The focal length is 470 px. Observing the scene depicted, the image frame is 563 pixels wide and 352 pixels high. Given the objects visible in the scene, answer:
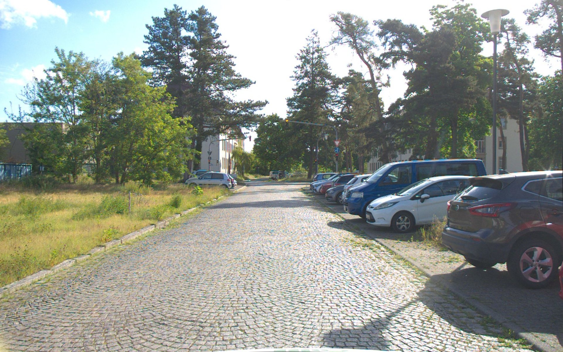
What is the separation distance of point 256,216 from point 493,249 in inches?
430

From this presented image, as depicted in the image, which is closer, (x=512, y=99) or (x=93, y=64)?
(x=93, y=64)

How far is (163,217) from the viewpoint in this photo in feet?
50.4

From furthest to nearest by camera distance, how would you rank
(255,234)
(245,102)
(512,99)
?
(512,99)
(245,102)
(255,234)

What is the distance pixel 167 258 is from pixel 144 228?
4767 mm

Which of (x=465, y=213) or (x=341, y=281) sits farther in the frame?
(x=465, y=213)

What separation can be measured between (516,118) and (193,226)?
70.9 metres

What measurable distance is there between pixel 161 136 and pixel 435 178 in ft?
88.4

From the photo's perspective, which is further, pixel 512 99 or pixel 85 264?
pixel 512 99

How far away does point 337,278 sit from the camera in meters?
6.81

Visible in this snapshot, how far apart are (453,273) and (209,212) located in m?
13.1

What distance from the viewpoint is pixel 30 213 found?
15577mm

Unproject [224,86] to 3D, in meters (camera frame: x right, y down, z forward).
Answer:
(-7.92, -10.54, 60.44)

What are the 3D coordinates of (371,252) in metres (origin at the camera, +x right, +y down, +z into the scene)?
(1.81, 1.59, 10.01)

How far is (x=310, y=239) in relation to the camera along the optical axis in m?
11.4

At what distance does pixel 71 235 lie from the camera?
433 inches

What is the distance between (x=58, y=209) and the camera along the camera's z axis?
676 inches

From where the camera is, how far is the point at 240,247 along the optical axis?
982cm

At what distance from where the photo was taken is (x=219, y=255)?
8.86 m

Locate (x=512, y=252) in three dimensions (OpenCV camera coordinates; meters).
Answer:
(3.18, 1.06, 6.64)

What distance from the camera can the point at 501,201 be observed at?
22.0ft

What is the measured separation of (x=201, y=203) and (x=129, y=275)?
16004mm

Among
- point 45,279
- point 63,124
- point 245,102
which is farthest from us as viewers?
point 245,102
